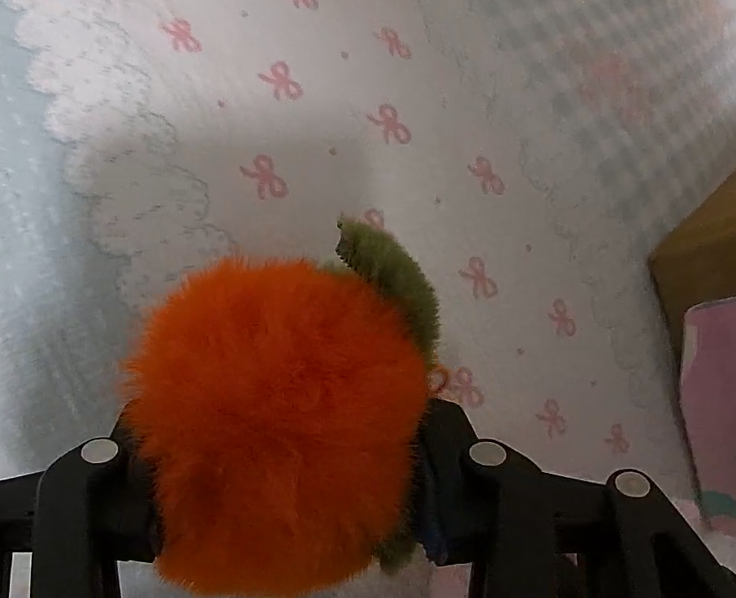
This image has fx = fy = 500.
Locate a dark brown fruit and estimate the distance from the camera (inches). I'd need a view that shows the dark brown fruit, and this one doesn't.
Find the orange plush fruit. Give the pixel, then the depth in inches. <279, 426>, 3 inches
